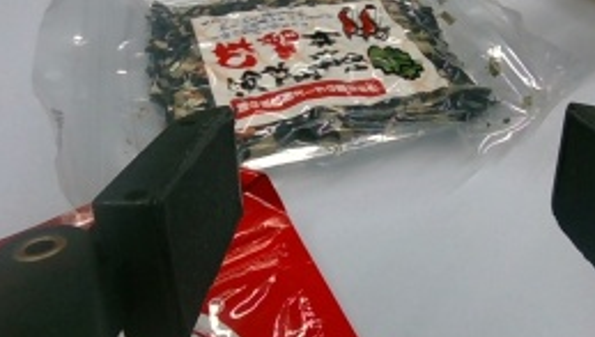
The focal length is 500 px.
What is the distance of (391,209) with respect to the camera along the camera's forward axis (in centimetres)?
22.4

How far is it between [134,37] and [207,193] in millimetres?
222

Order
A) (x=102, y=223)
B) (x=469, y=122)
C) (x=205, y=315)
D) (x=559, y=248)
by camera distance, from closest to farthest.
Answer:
(x=102, y=223)
(x=205, y=315)
(x=559, y=248)
(x=469, y=122)

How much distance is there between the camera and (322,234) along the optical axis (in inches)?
8.43

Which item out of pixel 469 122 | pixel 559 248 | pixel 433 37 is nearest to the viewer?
pixel 559 248

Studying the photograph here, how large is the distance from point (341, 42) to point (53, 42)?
0.496 feet

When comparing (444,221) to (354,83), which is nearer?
(444,221)

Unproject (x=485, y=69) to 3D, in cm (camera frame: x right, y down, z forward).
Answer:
(11.1, -5.8, 27.9)

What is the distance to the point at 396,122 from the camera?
0.24m

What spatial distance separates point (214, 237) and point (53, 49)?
0.22m

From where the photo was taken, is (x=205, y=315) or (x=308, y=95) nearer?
(x=205, y=315)

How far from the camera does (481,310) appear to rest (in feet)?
0.62

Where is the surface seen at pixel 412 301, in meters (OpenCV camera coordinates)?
(0.046, 0.053, 0.193)

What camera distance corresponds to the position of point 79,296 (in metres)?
0.07

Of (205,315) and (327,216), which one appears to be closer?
(205,315)

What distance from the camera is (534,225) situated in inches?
8.63

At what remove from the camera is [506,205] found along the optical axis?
0.744 ft

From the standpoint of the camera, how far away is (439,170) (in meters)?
0.24

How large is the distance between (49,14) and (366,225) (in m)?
0.22

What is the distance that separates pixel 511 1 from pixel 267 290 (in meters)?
0.30

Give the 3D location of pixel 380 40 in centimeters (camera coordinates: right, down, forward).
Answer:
(4.9, -7.6, 29.0)

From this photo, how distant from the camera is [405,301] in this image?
0.633 ft

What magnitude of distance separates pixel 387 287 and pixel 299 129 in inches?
3.31
